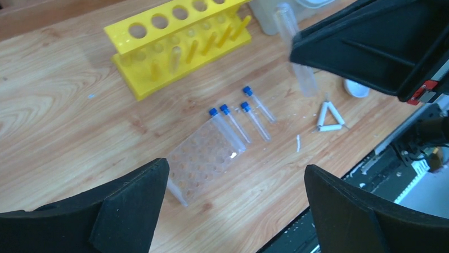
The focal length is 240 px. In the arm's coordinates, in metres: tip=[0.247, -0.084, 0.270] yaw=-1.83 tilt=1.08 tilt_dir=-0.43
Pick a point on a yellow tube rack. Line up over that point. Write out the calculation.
Yellow tube rack: at (149, 43)
Going straight down, the gripper lands at: (186, 172)
Error right in the picture ≈ -0.067 m
Error up in the picture ≈ 0.162 m
Picture right, in the arm's axes = (cos(yaw), sin(yaw)) = (cos(-1.83), sin(-1.83)) = (-0.256, -0.967)
Picture up, in the arm's axes = (-sin(yaw), cos(yaw)) = (0.967, -0.256)
Move = error right × picture right + error up × picture up = -0.067 × (-0.256, -0.967) + 0.162 × (0.967, -0.256) = (0.174, 0.023) m
Target = tip + move = (0.247, -0.084) + (0.174, 0.023) = (0.421, -0.061) m
Distance to move = √(0.174² + 0.023²) = 0.176 m
Lined up already (within 0.02 m)? 0.176 ≥ 0.02, so no
